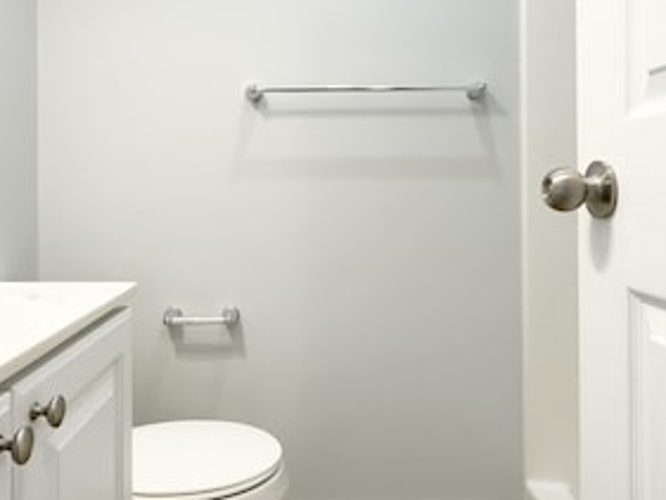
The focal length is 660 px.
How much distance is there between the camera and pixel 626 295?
67 centimetres

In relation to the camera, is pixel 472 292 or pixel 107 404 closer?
pixel 107 404

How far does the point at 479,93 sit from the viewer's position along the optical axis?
175cm

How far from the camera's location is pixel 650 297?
2.07 ft

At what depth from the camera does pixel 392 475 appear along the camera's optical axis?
73.1 inches

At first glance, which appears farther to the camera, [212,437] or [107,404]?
[212,437]

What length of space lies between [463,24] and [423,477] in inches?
48.6

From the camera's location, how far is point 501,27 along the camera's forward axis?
1.78 meters

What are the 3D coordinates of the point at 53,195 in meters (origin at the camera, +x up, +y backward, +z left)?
(0.15, -1.77, 0.76)

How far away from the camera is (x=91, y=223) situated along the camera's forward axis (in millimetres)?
1775

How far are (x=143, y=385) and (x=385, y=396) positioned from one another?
0.66 meters

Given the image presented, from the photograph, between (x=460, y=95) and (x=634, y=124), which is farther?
(x=460, y=95)

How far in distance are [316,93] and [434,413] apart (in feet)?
3.03

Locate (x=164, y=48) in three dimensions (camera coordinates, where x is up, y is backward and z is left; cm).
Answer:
(55, -175, 46)

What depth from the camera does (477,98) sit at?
1.77 metres

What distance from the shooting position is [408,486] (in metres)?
1.86

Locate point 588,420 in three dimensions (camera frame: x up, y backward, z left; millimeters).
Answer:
(-186, -759, -282)

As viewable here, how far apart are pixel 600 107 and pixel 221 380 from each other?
1338mm

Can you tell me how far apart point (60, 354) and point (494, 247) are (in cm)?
133

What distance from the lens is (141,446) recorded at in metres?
1.41

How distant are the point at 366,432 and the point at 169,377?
55cm

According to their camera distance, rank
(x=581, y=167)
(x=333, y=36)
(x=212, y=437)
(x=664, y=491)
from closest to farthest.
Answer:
(x=664, y=491)
(x=581, y=167)
(x=212, y=437)
(x=333, y=36)

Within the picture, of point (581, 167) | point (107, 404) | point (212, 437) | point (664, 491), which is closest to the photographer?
point (664, 491)
